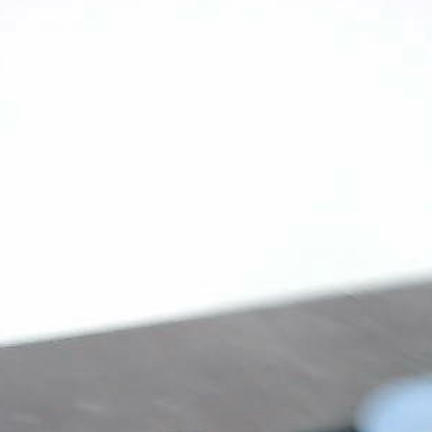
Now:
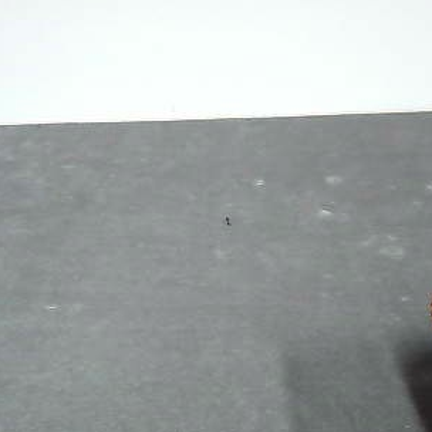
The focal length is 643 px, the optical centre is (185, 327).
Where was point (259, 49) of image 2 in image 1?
[13, 288]
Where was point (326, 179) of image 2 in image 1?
[83, 406]
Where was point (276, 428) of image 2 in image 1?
out of view
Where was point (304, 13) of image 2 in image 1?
[47, 259]
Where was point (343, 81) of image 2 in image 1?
[89, 305]
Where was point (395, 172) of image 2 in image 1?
[138, 390]
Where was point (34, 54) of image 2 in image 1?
out of view
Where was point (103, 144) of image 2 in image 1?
out of view
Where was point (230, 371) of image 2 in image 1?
out of view
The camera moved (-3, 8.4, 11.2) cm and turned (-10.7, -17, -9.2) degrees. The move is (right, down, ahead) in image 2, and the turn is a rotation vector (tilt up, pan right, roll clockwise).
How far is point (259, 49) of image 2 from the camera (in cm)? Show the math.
In image 1: (13, 288)
Lens distortion: small
Corrected for the turn = (13, 288) rotated by (10.7, 17, 9.2) degrees = (223, 156)
Parallax in y = 156 - 49 = 107 px
Pixels from centre = 156 - 327 = -171 px
Depth = (focal length × move down - pixels from centre × move ahead) / parallax = (643 × 8.4 - (-171) × 11.2) / 107 = (5401.2 - (-1915.2)) / 107 = 7316.4 / 107 = 68.4 cm
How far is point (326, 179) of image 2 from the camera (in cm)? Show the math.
In image 1: (83, 406)
Lens distortion: small
Corrected for the turn = (83, 406) rotated by (10.7, 17, 9.2) degrees = (273, 283)
Parallax in y = 283 - 179 = 104 px
Pixels from centre = 283 - 327 = -44 px
Depth = (focal length × move down - pixels from centre × move ahead) / parallax = (643 × 8.4 - (-44) × 11.2) / 104 = (5401.2 - (-492.8)) / 104 = 5894 / 104 = 56.7 cm
